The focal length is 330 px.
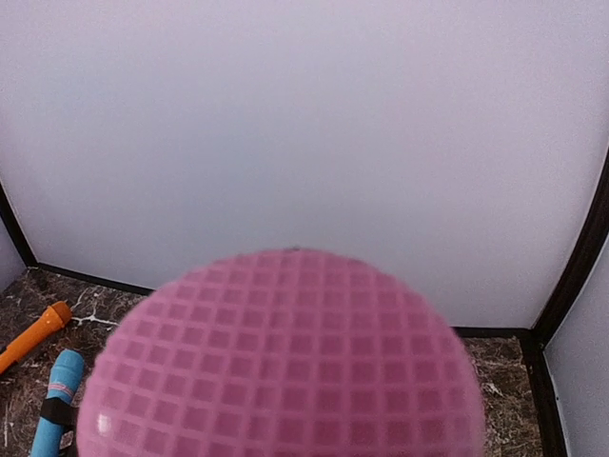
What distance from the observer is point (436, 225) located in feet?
1.305

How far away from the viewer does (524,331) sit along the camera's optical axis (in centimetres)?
44.8

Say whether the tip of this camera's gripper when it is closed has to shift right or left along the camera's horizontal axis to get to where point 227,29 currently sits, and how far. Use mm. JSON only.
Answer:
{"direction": "left", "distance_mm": 78}

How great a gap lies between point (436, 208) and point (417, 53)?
0.625 feet

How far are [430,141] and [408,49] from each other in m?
0.107

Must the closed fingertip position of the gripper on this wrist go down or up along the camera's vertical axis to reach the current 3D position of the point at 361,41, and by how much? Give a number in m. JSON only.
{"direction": "up", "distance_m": 0.251}

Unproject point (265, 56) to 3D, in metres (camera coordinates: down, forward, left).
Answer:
(-0.196, 0.334, 0.035)

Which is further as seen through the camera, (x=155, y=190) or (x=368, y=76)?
(x=155, y=190)

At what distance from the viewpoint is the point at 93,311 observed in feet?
1.752

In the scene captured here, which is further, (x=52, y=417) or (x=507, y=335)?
(x=507, y=335)

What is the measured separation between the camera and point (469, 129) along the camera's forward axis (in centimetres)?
32.3

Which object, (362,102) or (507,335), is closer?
(362,102)

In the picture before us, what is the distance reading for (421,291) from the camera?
1.510ft

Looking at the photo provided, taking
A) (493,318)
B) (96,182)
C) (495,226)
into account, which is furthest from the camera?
(96,182)

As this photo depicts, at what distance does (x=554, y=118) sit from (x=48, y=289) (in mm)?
957

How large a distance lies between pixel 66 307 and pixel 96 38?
1.525ft

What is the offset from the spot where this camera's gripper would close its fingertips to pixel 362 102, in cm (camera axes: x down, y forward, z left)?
(-19.3, 24.6, -7.3)

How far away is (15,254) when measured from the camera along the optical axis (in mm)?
659

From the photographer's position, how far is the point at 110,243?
0.571 meters

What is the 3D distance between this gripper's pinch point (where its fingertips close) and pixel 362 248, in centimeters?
36.3

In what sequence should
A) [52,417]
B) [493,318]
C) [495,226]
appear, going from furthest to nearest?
1. [493,318]
2. [495,226]
3. [52,417]

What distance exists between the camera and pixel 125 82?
0.384 meters

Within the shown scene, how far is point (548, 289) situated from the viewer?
40.4 cm

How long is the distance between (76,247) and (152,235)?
0.256 m

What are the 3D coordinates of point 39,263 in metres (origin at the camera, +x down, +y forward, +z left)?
(0.093, 0.707, 0.707)

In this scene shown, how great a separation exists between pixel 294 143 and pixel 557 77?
329 millimetres

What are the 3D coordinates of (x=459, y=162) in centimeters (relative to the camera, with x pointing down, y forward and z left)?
(-7.9, 34.7, -19.3)
